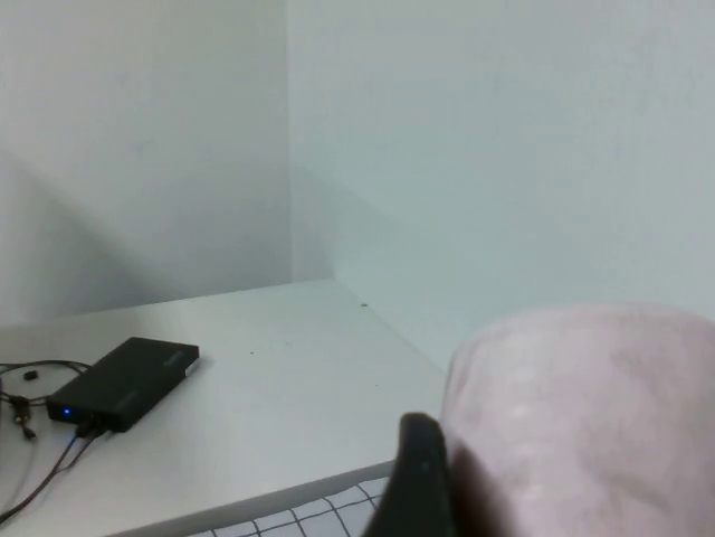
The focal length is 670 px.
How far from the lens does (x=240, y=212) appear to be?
3.930ft

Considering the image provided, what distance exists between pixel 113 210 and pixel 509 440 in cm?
109.5

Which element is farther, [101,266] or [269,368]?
[101,266]

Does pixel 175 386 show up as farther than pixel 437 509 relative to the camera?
Yes

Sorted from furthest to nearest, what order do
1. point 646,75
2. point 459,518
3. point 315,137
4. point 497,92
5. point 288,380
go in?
1. point 315,137
2. point 288,380
3. point 497,92
4. point 646,75
5. point 459,518

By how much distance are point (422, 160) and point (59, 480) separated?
0.54 meters

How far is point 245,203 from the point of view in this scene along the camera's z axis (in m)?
1.20

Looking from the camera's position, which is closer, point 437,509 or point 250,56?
point 437,509

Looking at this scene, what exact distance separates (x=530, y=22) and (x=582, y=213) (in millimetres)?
183

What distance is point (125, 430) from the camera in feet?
2.46

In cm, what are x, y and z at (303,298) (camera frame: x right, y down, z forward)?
(-7.4, 3.5, 109.5)

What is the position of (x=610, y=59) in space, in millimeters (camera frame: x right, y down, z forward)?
(214, -177, 556)

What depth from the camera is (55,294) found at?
112.9 cm

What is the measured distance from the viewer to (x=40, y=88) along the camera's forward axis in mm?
994

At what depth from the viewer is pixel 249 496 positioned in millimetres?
661

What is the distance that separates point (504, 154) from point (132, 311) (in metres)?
0.64

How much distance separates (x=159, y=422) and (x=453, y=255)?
1.289 ft

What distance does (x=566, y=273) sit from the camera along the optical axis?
25.32 inches

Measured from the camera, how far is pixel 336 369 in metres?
0.88

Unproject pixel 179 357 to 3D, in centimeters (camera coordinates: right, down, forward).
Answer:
(-21.0, 10.0, 84.0)

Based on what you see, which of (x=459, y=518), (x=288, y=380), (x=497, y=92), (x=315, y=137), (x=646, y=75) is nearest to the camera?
(x=459, y=518)

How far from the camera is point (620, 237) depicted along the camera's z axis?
57.9 centimetres

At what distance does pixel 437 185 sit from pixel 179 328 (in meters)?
0.45
